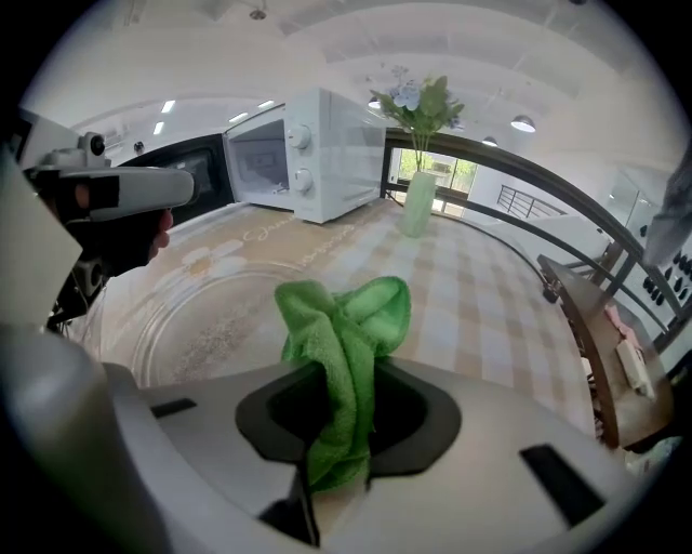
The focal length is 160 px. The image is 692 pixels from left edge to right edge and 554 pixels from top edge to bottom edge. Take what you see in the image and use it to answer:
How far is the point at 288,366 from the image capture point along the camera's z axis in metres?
0.081

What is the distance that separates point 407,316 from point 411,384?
51 millimetres

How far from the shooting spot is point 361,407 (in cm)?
8.6

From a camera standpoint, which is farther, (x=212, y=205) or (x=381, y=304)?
(x=212, y=205)

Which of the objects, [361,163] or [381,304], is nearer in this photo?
[381,304]

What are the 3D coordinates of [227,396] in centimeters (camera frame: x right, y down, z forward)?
(-4.7, 4.7, 4.6)

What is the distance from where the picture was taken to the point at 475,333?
146mm

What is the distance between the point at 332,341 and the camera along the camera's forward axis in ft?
0.307

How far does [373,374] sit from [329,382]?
0.089 feet

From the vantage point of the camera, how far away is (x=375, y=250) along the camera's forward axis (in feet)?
0.880

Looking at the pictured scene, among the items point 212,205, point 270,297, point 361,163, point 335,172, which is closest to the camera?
point 270,297

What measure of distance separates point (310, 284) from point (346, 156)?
11.75 inches

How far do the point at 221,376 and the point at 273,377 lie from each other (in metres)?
0.087

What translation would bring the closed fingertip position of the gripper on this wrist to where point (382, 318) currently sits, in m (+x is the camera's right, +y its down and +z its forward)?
(0.030, -0.023, 0.002)

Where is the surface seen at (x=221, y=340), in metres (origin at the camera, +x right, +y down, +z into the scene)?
(-0.124, 0.063, 0.130)

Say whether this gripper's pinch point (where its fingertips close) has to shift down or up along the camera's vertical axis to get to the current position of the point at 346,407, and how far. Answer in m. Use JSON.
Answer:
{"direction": "down", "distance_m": 0.027}

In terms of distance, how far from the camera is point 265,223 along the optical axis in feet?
1.161

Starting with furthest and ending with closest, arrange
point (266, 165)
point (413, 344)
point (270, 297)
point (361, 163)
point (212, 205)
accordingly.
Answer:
point (266, 165) → point (212, 205) → point (361, 163) → point (270, 297) → point (413, 344)

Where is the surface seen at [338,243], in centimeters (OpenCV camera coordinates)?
(-1.7, -5.5, 28.0)

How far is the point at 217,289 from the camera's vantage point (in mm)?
183

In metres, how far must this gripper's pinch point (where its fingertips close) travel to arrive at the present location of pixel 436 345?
0.097

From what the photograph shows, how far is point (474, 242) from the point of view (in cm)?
32.5

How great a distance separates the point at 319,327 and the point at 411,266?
0.611 ft

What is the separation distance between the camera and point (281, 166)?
567 mm

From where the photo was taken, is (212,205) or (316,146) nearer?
(316,146)

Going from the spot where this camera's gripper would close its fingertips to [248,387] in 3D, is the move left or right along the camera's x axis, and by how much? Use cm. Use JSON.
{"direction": "left", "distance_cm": 3.6}

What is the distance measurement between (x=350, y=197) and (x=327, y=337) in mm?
343
